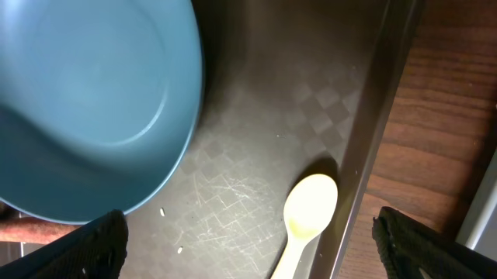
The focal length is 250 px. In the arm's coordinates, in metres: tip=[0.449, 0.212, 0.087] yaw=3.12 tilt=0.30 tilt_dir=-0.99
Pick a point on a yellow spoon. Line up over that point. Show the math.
Yellow spoon: at (311, 200)
Where the gripper would land: (268, 164)
Error right in the image ≈ 0.031 m
Error up in the image ≈ -0.021 m
Image right, in the arm's axes = (cos(yaw), sin(yaw)) = (cos(3.12), sin(3.12)) = (-1.000, 0.022)
Image up, in the arm's axes = (-sin(yaw), cos(yaw)) = (-0.022, -1.000)
Move = error right × image right + error up × image up = 0.031 × (-1.000, 0.022) + (-0.021) × (-0.022, -1.000) = (-0.031, 0.022) m
Target = tip + move = (0.449, 0.212) + (-0.031, 0.022) = (0.418, 0.234) m
Length of the move = √((-0.031)² + 0.022²) = 0.038 m
Lined up before the move (within 0.02 m)? 0.038 ≥ 0.02, so no
